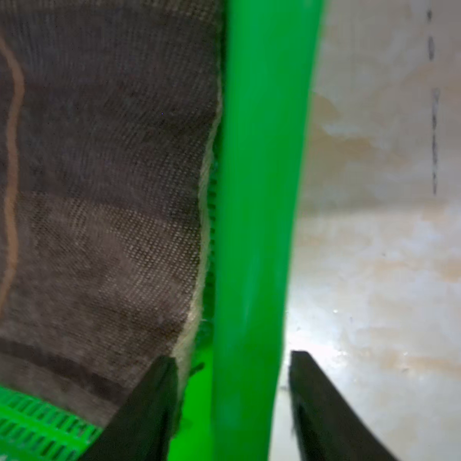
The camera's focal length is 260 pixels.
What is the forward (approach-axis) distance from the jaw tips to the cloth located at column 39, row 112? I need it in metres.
0.066
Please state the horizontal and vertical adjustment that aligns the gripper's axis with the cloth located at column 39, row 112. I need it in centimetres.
8.7 left and 8.0 up
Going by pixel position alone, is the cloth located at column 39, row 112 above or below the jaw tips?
above
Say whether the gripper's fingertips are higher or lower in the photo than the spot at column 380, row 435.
higher
